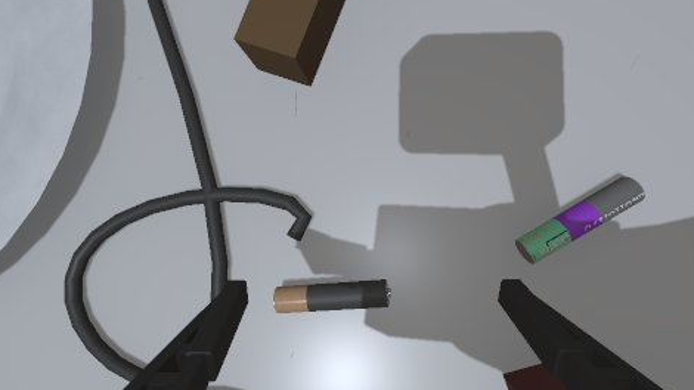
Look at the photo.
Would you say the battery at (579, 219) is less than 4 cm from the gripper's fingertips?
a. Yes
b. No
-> b. No
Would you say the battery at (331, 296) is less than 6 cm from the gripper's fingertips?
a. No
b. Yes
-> b. Yes
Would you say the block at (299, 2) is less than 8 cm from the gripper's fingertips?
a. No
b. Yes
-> a. No
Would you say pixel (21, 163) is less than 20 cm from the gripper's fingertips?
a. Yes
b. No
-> a. Yes
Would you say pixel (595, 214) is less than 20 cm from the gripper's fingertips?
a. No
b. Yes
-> b. Yes
